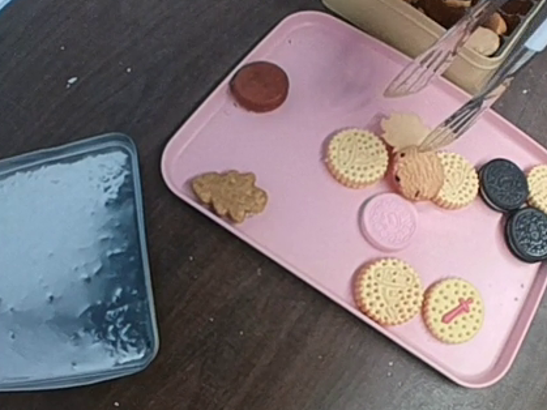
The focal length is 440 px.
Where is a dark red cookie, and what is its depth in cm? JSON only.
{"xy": [259, 85], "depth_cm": 33.4}
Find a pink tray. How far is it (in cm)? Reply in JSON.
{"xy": [340, 69], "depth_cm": 35.6}
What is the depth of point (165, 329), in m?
0.300
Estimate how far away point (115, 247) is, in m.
0.312
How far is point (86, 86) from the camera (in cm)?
35.5
